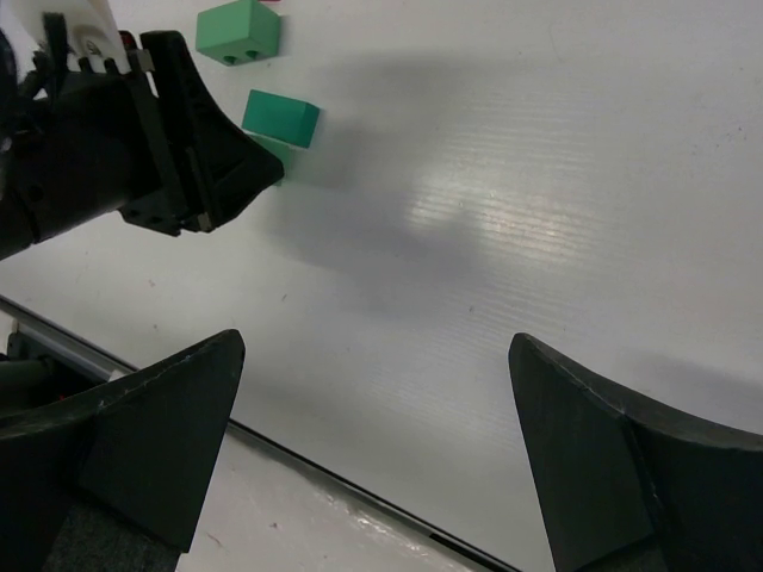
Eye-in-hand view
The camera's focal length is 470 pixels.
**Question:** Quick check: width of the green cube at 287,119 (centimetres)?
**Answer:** About 2.9 centimeters

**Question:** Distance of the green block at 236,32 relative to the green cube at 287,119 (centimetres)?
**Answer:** About 7.7 centimeters

